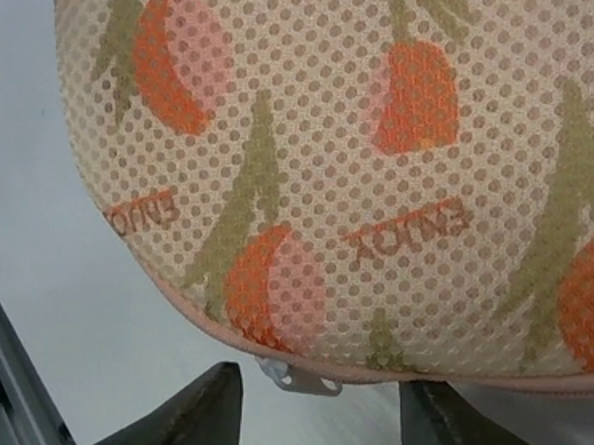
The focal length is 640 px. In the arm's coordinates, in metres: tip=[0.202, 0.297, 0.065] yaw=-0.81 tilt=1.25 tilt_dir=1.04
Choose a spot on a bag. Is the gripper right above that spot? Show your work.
Bag: at (509, 144)
Where the gripper would land: (412, 389)
Offset right in the image ≈ 0.061 m
Offset up in the image ≈ 0.029 m
Image right, in the arm's axes = (cos(yaw), sin(yaw)) = (cos(-0.81), sin(-0.81)) = (0.689, -0.724)
Image up, in the arm's axes = (-sin(yaw), cos(yaw)) = (0.724, 0.689)
Move = offset right × image right + offset up × image up = 0.061 × (0.689, -0.724) + 0.029 × (0.724, 0.689) = (0.063, -0.024) m
New position = tip + move = (0.202, 0.297) + (0.063, -0.024) = (0.265, 0.273) m
Length of the move = √(0.063² + (-0.024)²) = 0.067 m
Lined up (within 0.02 m)? 0.067 ≥ 0.02, so no
